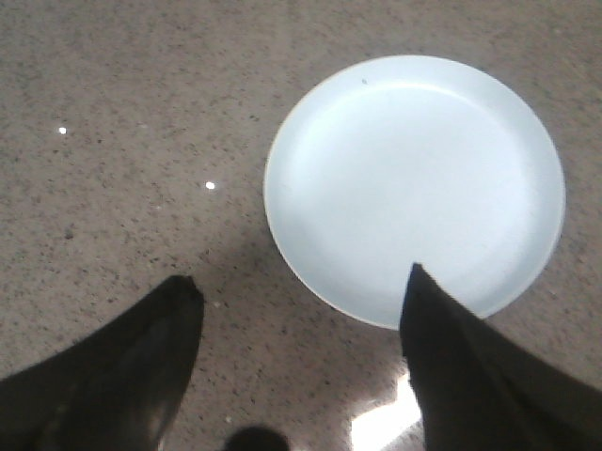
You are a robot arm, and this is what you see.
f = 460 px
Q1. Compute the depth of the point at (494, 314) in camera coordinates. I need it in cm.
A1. 28.3

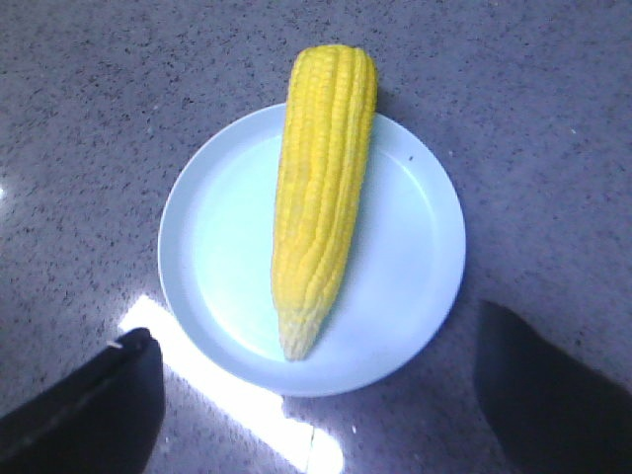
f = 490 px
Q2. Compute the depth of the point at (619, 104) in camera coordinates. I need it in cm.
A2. 32.0

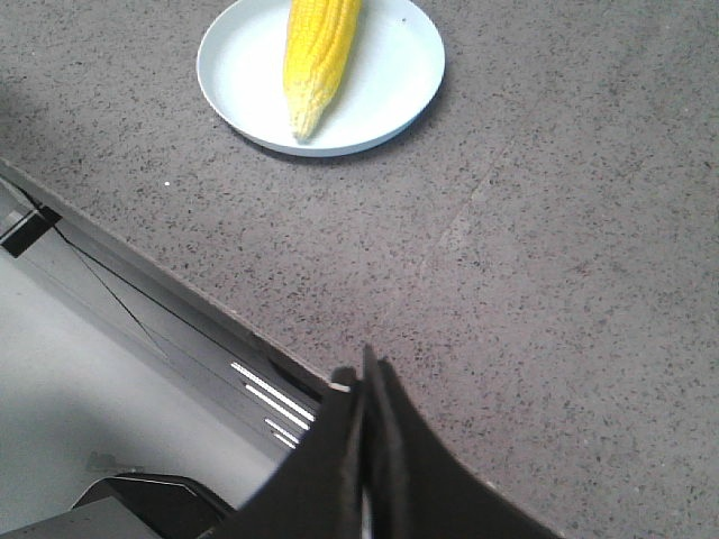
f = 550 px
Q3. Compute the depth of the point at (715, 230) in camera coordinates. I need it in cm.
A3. 36.2

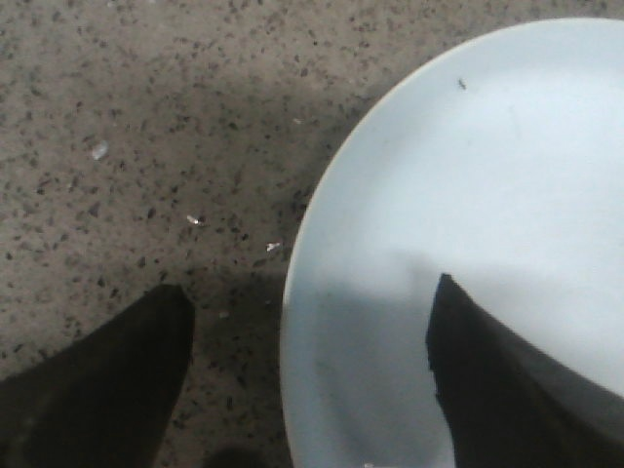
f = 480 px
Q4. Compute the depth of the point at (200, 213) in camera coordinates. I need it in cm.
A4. 14.3

